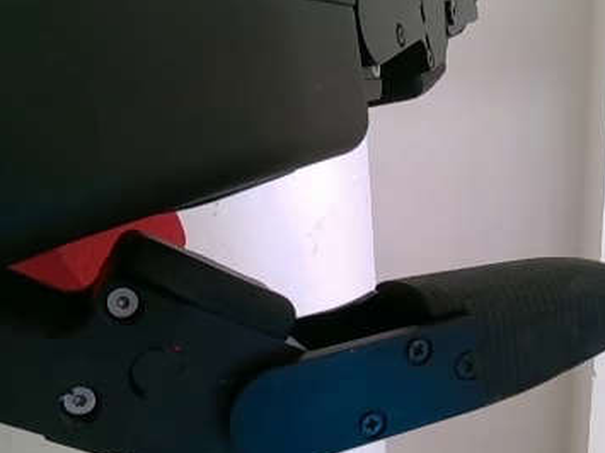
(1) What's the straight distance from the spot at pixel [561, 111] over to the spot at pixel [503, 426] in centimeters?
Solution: 35.8 cm.
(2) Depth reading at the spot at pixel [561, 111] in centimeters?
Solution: 67.3 cm.
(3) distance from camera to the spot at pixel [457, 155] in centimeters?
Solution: 70.6 cm.
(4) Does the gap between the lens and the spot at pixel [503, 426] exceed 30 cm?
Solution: Yep.
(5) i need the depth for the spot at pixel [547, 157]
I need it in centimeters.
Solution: 68.9 cm.
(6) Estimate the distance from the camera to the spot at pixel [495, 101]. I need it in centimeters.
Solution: 68.3 cm.
